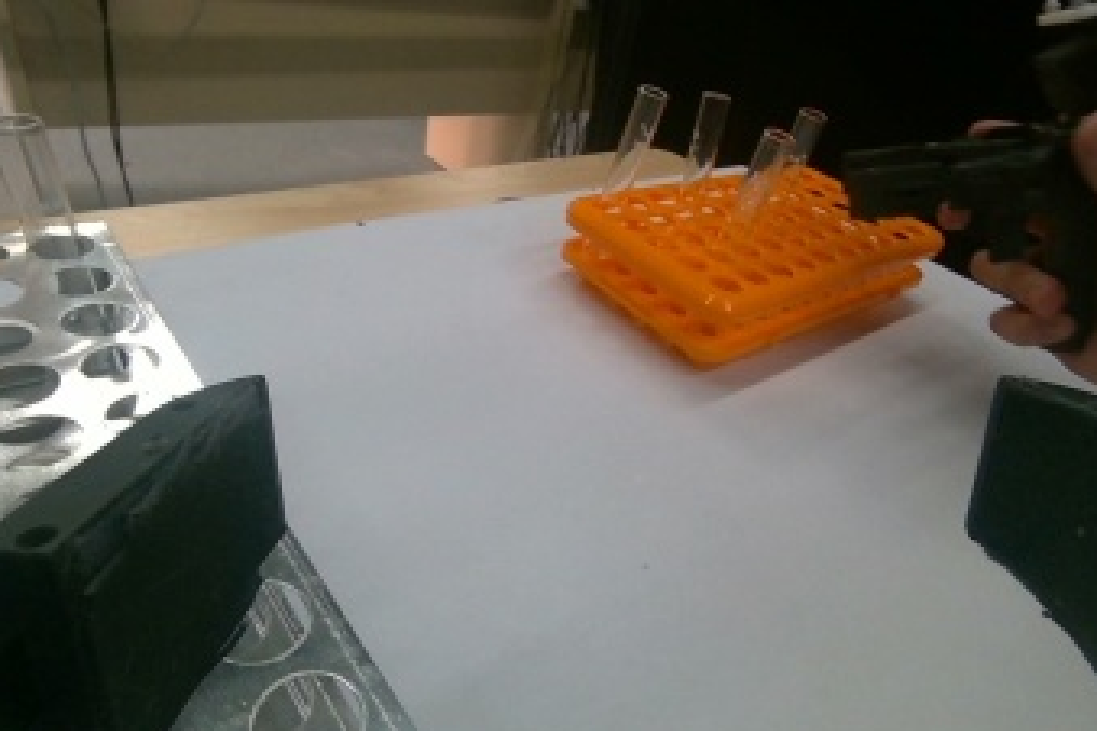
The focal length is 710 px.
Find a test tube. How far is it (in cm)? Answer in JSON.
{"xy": [14, 130], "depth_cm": 20.2}
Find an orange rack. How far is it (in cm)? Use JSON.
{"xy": [723, 283], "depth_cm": 35.9}
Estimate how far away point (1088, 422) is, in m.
0.077
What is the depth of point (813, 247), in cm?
41.0
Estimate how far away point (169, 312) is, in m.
0.330
